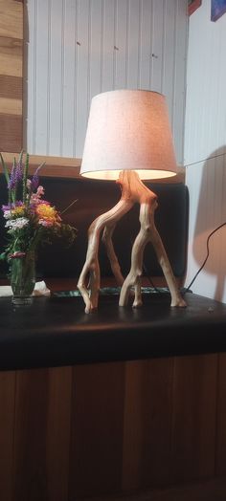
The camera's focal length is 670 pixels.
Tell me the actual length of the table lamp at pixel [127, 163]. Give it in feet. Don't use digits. two feet
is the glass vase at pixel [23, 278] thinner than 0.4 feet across yes
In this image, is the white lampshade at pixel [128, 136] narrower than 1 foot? yes
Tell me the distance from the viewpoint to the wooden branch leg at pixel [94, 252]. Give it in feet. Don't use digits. six feet
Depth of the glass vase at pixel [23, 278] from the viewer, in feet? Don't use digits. seven feet
